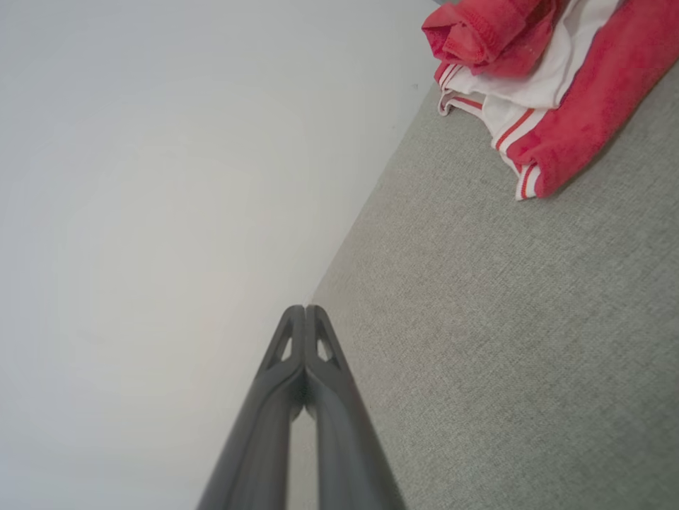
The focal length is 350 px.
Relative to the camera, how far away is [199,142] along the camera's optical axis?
20.26 inches

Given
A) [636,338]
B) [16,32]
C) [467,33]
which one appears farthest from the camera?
[16,32]

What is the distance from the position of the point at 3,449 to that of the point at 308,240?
2.682 ft

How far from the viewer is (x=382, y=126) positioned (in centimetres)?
56.9

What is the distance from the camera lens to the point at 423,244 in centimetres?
26.4

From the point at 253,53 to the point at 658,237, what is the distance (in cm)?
50.3

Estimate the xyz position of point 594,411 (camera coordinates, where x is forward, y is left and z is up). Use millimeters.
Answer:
(140, -96, -59)

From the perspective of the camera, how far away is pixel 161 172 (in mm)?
518

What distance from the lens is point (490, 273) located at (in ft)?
0.661

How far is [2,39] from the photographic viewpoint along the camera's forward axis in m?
0.385

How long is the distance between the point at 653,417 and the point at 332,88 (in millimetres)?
519

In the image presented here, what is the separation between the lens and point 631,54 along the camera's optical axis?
16.2 centimetres

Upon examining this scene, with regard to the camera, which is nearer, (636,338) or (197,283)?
(636,338)

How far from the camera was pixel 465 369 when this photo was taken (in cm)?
19.5

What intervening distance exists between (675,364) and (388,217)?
0.743 feet

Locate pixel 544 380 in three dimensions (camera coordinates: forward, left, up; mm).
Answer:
(159, -88, -54)

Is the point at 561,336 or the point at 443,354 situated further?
the point at 443,354

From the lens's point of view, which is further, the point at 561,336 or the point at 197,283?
the point at 197,283

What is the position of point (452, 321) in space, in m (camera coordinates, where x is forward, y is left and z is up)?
(0.214, -0.066, -0.039)

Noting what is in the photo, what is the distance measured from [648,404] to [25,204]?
696 mm

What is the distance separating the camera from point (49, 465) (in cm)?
70.5

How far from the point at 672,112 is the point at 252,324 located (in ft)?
2.112

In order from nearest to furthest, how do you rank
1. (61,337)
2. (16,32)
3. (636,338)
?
(636,338), (16,32), (61,337)
